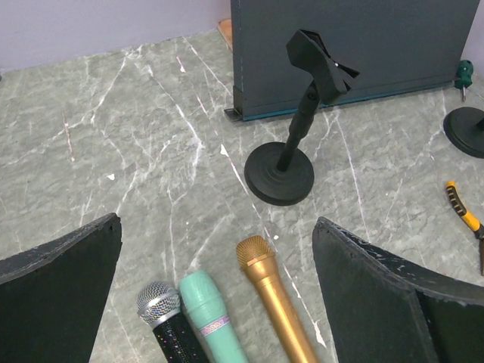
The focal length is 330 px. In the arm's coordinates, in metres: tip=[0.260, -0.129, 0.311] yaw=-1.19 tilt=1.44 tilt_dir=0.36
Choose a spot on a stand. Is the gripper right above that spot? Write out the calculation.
Stand: pixel (278, 168)
Where the gripper would land: (199, 318)
Gap right in the image ≈ 0.108 m
Gap up in the image ≈ 0.215 m
Image right, in the arm's axes = (cos(yaw), sin(yaw)) = (cos(-1.19), sin(-1.19)) = (0.372, -0.928)
Image up, in the arm's axes = (-sin(yaw), cos(yaw)) = (0.928, 0.372)
Move = gap right · image right + gap up · image up = 0.108 · (0.372, -0.928) + 0.215 · (0.928, 0.372) = (0.240, -0.020) m
Goal = tip + move = (0.260, -0.129) + (0.240, -0.020) = (0.500, -0.149) m
Distance to move = √(0.240² + (-0.020)²) = 0.241 m
Lined up (within 0.02 m)? 0.241 ≥ 0.02, so no
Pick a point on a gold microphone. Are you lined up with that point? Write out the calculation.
Gold microphone: pixel (255, 255)
Where the gripper would land: (199, 318)
Gap right in the image ≈ 0.065 m
Gap up in the image ≈ 0.073 m
Image right, in the arm's axes = (cos(yaw), sin(yaw)) = (cos(-1.19), sin(-1.19)) = (0.372, -0.928)
Image up, in the arm's axes = (-sin(yaw), cos(yaw)) = (0.928, 0.372)
Move = gap right · image right + gap up · image up = 0.065 · (0.372, -0.928) + 0.073 · (0.928, 0.372) = (0.092, -0.033) m
Goal = tip + move = (0.260, -0.129) + (0.092, -0.033) = (0.352, -0.162) m
Distance to move = √(0.092² + (-0.033)²) = 0.098 m
Lined up (within 0.02 m)? 0.098 ≥ 0.02, so no
